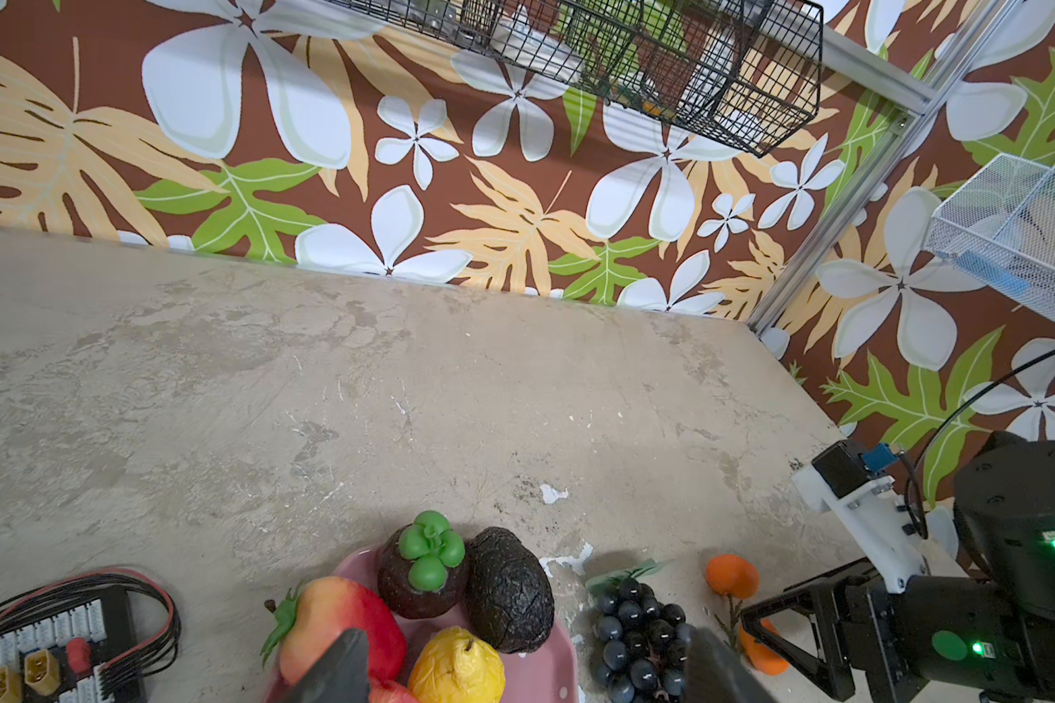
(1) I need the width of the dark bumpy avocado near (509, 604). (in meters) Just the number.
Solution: 0.057
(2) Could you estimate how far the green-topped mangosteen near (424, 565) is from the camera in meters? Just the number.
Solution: 0.284
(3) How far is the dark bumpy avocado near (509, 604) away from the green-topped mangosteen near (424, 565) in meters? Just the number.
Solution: 0.060
